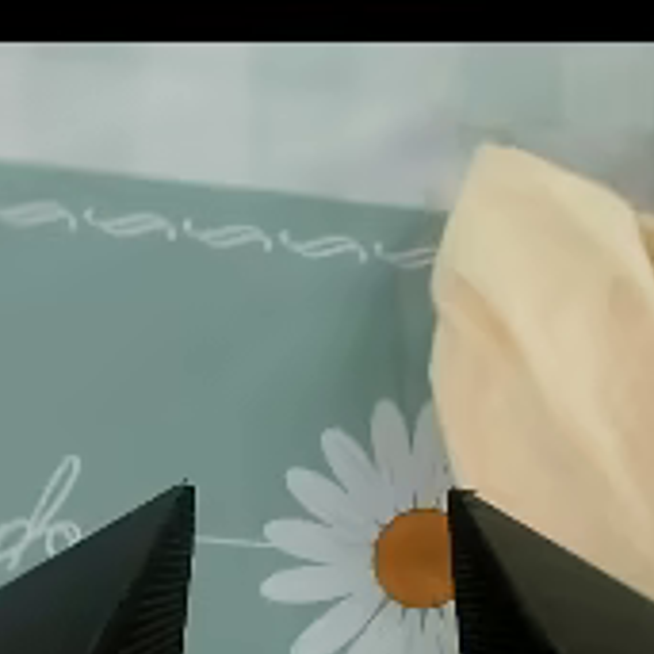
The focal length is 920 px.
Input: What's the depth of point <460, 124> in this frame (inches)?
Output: approx. 14.0 in
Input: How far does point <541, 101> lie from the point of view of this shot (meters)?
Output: approx. 0.361 m
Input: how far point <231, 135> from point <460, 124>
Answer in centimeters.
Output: approx. 8.8 cm
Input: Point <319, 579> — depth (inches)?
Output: approx. 13.0 in
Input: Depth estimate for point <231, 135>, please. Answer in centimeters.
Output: approx. 34.6 cm
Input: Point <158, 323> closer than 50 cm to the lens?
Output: yes
